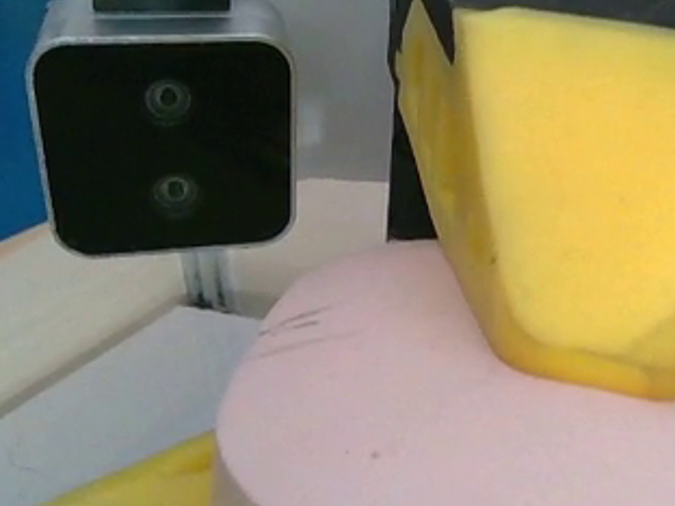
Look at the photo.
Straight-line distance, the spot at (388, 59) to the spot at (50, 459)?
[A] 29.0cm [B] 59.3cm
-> B
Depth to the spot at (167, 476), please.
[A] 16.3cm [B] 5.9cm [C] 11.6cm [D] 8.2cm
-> D
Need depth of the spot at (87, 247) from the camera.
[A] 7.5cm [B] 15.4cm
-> B
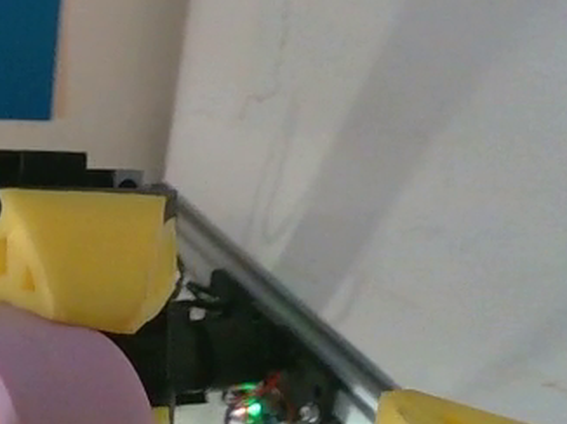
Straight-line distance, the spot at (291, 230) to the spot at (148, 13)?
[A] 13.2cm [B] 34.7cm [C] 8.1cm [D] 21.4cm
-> B
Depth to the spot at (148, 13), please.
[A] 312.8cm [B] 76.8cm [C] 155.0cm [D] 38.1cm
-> B
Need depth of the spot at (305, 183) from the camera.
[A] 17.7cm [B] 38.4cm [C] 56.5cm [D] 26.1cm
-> C
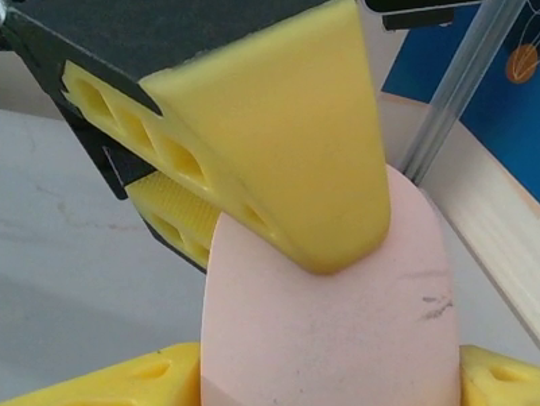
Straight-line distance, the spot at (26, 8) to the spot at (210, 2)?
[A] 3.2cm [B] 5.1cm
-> A
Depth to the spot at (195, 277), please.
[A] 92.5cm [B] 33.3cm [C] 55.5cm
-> C
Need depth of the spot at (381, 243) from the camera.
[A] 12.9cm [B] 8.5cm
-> B
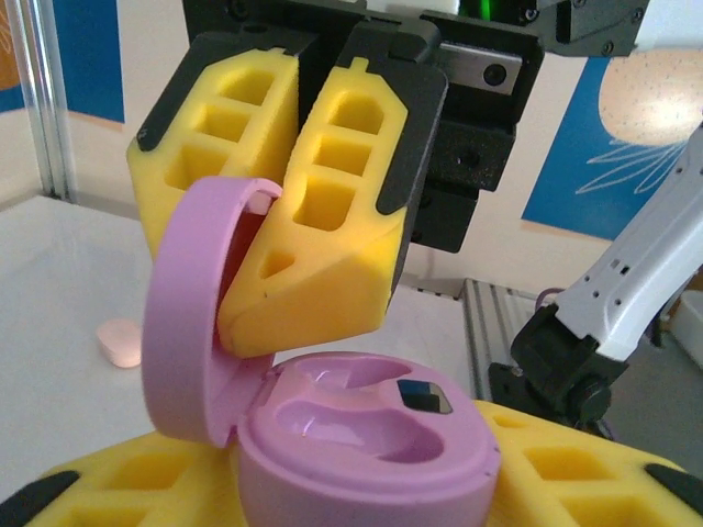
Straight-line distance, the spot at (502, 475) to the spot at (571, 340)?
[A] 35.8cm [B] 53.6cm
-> A
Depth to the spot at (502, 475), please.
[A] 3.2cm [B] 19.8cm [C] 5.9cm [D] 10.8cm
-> C
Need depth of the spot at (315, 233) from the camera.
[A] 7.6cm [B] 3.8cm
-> A
